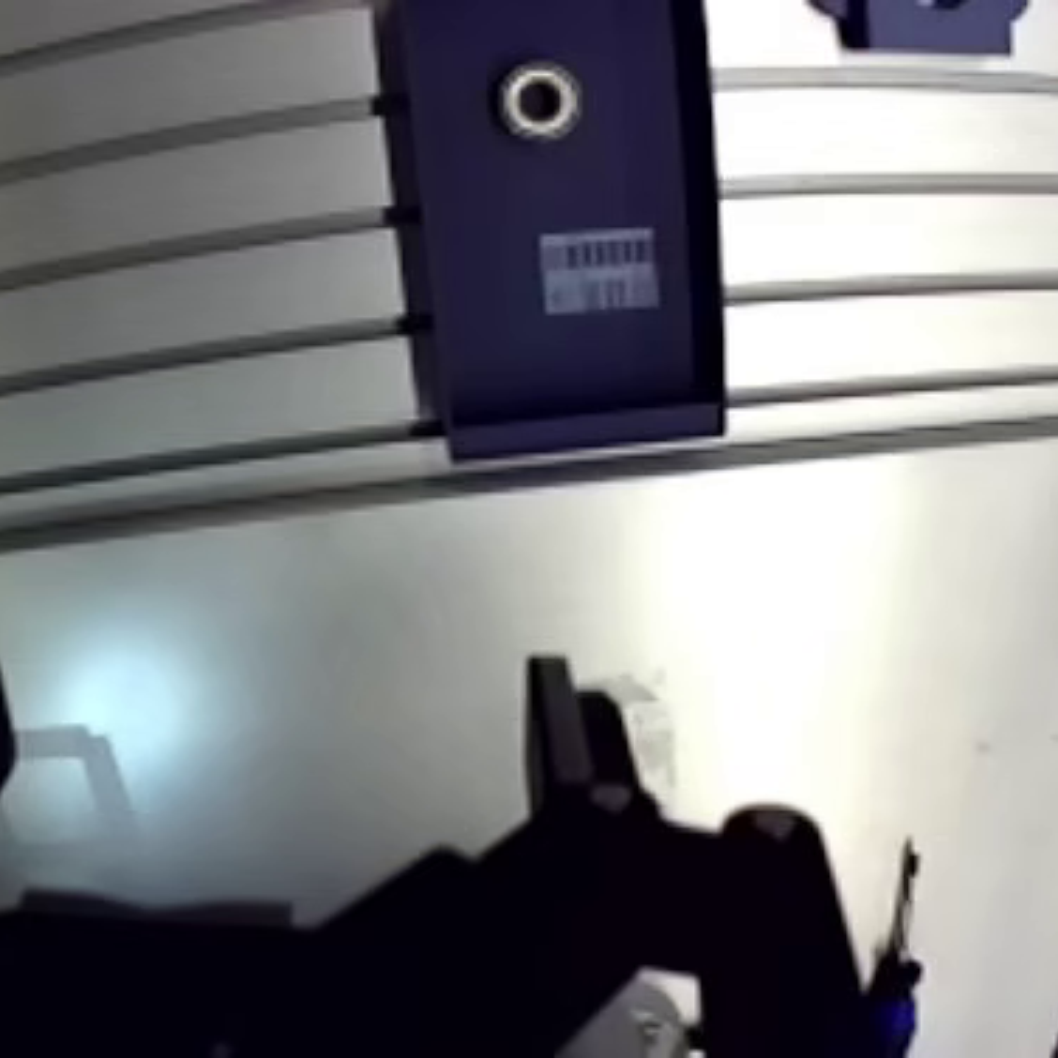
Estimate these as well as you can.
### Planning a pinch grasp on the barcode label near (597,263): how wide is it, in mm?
49 millimeters

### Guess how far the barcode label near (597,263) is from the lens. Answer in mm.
460 millimeters

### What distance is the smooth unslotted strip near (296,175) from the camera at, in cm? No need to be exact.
45 centimeters

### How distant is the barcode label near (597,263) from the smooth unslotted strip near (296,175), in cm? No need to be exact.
14 centimeters

